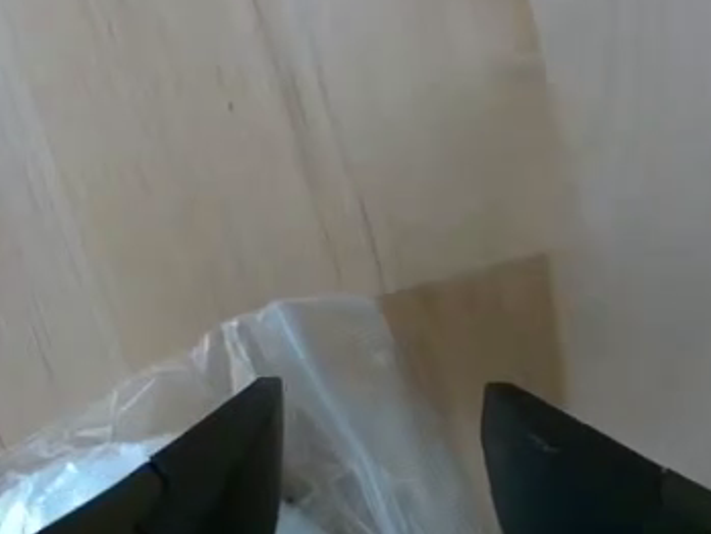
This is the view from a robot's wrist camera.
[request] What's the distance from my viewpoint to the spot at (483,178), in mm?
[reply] It's roughly 119 mm from the lens.
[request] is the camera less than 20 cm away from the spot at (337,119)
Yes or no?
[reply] yes
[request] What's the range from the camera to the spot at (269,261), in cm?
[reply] I'd say 12.3 cm.
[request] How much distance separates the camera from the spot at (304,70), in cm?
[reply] 11.8 cm.
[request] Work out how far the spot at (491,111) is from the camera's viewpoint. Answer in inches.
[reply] Estimated at 4.6 in.
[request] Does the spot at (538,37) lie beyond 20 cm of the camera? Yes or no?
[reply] no
